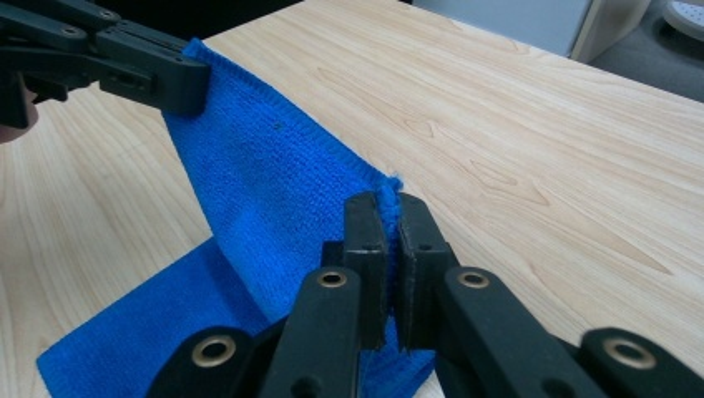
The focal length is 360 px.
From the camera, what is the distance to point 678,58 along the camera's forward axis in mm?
1366

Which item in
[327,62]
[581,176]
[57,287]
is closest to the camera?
[57,287]

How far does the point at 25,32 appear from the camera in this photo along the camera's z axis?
4.83 inches

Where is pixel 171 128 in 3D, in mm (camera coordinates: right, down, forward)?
(-82, -32, 164)

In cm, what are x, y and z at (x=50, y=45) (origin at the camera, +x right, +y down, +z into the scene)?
(-10.5, -5.4, 12.5)

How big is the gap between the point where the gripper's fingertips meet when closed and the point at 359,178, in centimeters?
1.7

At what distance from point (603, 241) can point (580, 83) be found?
0.592 ft

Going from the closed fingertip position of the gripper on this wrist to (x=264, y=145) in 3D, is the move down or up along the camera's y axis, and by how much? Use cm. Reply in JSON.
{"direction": "up", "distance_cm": 2.8}

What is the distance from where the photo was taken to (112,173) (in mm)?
288

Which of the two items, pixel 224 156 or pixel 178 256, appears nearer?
pixel 224 156

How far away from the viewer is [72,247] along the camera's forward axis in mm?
241

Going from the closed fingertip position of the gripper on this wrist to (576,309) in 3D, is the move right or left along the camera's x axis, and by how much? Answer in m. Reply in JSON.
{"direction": "right", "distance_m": 0.112}

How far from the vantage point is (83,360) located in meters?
0.183

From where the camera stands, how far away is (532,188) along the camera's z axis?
0.250 meters

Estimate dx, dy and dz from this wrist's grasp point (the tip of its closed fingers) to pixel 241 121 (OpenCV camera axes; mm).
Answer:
(-53, -38, 34)

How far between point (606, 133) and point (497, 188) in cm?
11.3

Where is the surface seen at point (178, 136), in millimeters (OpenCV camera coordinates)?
(-78, -28, 163)

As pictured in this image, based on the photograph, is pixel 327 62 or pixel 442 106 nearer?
pixel 442 106

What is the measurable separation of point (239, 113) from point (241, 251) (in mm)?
58

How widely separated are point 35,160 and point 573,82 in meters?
0.481

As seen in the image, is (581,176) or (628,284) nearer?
(628,284)

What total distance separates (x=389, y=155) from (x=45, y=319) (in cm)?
24.3

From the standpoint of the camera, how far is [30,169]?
0.297m

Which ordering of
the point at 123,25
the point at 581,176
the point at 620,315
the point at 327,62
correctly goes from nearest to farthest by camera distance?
the point at 123,25 → the point at 620,315 → the point at 581,176 → the point at 327,62

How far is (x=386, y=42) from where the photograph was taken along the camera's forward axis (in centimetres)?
40.4

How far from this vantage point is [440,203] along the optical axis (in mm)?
246

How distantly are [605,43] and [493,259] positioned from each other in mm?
1620
